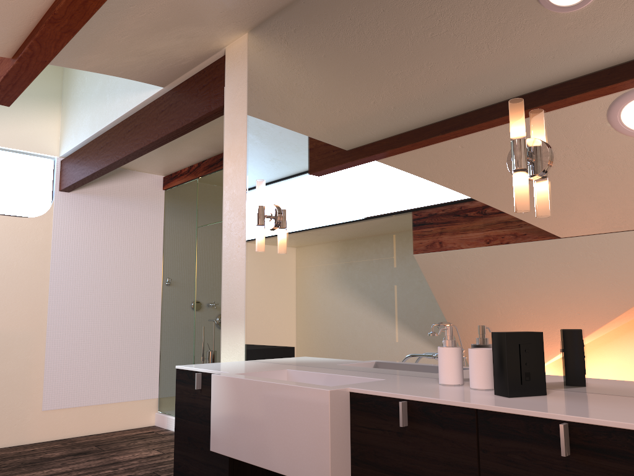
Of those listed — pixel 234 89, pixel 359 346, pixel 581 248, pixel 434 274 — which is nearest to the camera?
pixel 581 248

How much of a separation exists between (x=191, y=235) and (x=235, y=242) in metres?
2.56

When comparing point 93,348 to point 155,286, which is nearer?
point 93,348

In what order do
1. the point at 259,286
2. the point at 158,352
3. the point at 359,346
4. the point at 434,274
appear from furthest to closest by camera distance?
the point at 158,352
the point at 259,286
the point at 359,346
the point at 434,274

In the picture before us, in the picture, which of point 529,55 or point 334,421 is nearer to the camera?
point 334,421

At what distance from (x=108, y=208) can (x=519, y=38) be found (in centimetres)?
444

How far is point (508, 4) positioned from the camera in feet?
5.71

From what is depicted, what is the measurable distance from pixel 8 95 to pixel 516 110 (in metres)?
2.15

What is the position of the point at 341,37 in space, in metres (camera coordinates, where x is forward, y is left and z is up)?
(2.31, -0.10, 0.93)

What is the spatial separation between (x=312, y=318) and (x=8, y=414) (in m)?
3.59

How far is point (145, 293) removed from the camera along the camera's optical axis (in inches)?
214

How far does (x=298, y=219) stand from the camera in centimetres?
239

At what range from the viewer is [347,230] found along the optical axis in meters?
2.16

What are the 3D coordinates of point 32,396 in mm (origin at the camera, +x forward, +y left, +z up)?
(4694, 2434, -1166)

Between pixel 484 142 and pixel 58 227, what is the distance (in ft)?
14.1

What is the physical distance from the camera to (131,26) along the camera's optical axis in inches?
89.6

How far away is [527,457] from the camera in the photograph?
1193mm

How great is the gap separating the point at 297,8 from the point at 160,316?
374 cm

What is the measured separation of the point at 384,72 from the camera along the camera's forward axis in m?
2.10

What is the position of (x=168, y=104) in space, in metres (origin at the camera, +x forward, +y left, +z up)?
(3.50, 0.95, 0.99)

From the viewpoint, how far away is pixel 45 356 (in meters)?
4.78

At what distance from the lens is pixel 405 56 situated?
2031 mm

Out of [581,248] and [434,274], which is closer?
[581,248]
